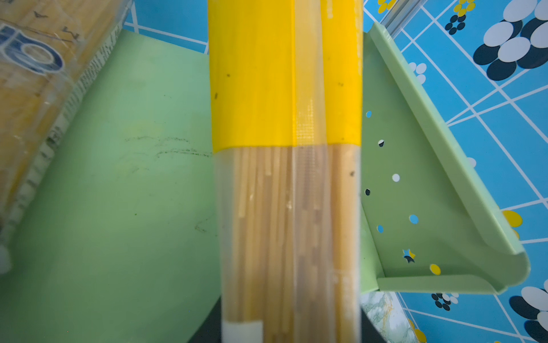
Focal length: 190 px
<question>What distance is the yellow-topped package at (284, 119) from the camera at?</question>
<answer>6.1cm.</answer>
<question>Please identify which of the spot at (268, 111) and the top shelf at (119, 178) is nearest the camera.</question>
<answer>The spot at (268, 111).</answer>
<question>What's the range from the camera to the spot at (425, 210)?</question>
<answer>12.5cm.</answer>
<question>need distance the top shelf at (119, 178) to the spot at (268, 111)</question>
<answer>9.5cm.</answer>
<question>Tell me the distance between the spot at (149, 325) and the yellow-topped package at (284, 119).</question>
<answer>9.9cm.</answer>
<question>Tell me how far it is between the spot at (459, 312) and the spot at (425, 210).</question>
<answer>51.4cm.</answer>
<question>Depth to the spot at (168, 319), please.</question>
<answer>8.5cm.</answer>
